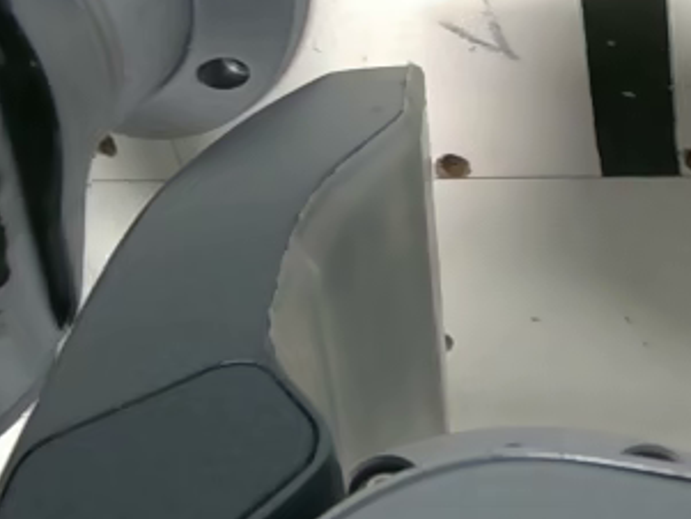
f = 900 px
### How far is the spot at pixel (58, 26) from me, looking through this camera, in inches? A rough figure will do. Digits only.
6

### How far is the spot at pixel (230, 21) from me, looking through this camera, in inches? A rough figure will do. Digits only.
8

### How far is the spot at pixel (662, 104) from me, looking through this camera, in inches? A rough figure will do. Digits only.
8

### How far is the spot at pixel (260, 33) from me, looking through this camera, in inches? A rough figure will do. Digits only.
9

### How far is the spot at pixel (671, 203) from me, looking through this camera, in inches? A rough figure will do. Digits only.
9

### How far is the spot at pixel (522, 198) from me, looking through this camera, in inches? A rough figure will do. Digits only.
10

